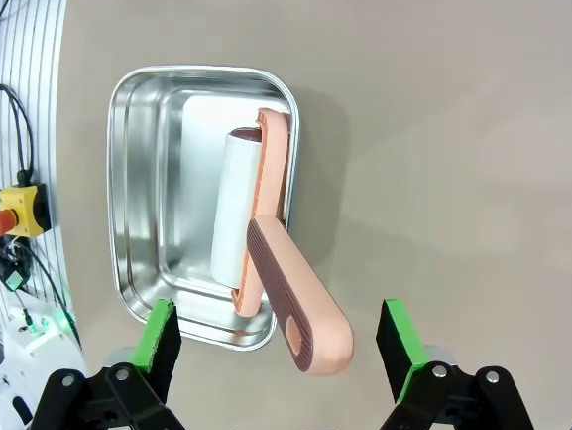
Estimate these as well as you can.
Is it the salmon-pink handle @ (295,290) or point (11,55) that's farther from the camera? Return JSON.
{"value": "point (11,55)"}
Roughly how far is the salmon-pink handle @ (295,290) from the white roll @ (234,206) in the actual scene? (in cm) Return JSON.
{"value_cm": 10}
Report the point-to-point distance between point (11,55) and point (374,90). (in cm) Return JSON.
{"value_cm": 61}
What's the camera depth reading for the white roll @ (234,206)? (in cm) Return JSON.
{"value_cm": 22}
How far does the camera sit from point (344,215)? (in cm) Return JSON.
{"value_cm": 26}
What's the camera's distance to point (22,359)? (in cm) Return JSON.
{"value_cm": 47}
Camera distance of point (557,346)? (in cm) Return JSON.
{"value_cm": 24}
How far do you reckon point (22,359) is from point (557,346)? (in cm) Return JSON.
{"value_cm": 76}
